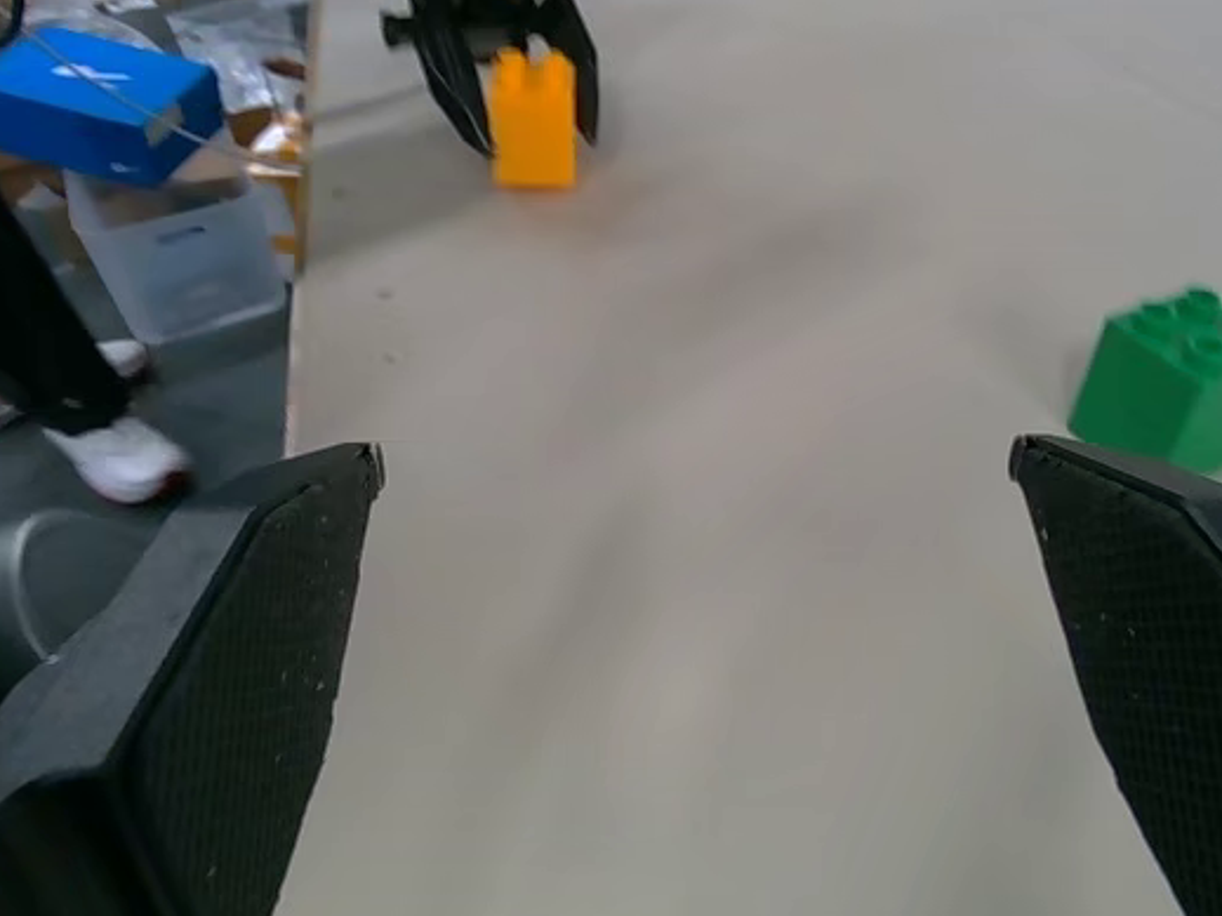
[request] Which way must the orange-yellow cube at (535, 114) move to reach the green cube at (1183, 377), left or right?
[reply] Right.
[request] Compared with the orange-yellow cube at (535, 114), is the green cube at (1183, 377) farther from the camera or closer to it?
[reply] Closer.
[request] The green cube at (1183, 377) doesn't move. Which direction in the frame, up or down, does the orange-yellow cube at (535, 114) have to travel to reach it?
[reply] Down.
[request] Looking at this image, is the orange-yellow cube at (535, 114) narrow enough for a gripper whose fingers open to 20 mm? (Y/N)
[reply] N.
